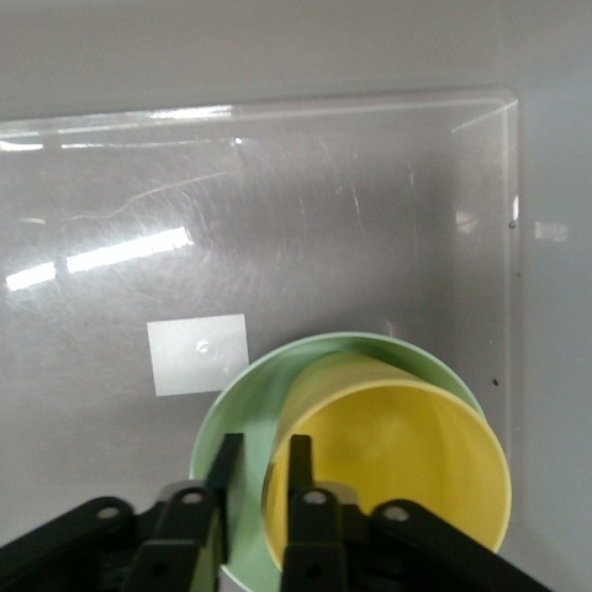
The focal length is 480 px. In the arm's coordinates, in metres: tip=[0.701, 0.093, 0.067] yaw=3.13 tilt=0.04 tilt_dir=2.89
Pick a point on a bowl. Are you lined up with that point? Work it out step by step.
Bowl: at (243, 407)
Spot straight below the gripper: (264, 482)
Gap right in the image ≈ -0.010 m
Gap up in the image ≈ 0.012 m
Image right, in the arm's axes = (cos(yaw), sin(yaw)) = (cos(3.13), sin(3.13)) = (-1.000, 0.012)
Image up, in the arm's axes = (-sin(yaw), cos(yaw)) = (-0.012, -1.000)
Move = gap right * image right + gap up * image up = -0.010 * (-1.000, 0.012) + 0.012 * (-0.012, -1.000) = (0.010, -0.012) m
New position = tip + move = (0.701, 0.093) + (0.010, -0.012) = (0.711, 0.081) m
Length of the move = sqrt(0.010^2 + (-0.012)^2) = 0.016 m
Lined up (within 0.02 m)? 0.016 < 0.02, so yes
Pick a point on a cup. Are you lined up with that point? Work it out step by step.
Cup: at (403, 458)
Spot straight below the gripper: (264, 482)
Gap right in the image ≈ 0.060 m
Gap up in the image ≈ -0.013 m, ignoring height (the point only appears above the landing spot because of the viewpoint)
Image right, in the arm's axes = (cos(yaw), sin(yaw)) = (cos(3.13), sin(3.13)) = (-1.000, 0.012)
Image up, in the arm's axes = (-sin(yaw), cos(yaw)) = (-0.012, -1.000)
Move = gap right * image right + gap up * image up = 0.060 * (-1.000, 0.012) + (-0.013) * (-0.012, -1.000) = (-0.060, 0.014) m
New position = tip + move = (0.701, 0.093) + (-0.060, 0.014) = (0.641, 0.107) m
Length of the move = sqrt((-0.060)^2 + 0.014^2) = 0.062 m
Lined up (within 0.02 m)? 0.062 >= 0.02, so no
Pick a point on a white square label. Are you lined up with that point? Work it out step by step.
White square label: at (197, 354)
Spot straight below the gripper: (264, 482)
Gap right in the image ≈ -0.031 m
Gap up in the image ≈ 0.033 m
Image right, in the arm's axes = (cos(yaw), sin(yaw)) = (cos(3.13), sin(3.13)) = (-1.000, 0.012)
Image up, in the arm's axes = (-sin(yaw), cos(yaw)) = (-0.012, -1.000)
Move = gap right * image right + gap up * image up = -0.031 * (-1.000, 0.012) + 0.033 * (-0.012, -1.000) = (0.031, -0.033) m
New position = tip + move = (0.701, 0.093) + (0.031, -0.033) = (0.732, 0.060) m
Length of the move = sqrt(0.031^2 + (-0.033)^2) = 0.045 m
Lined up (within 0.02 m)? 0.045 >= 0.02, so no
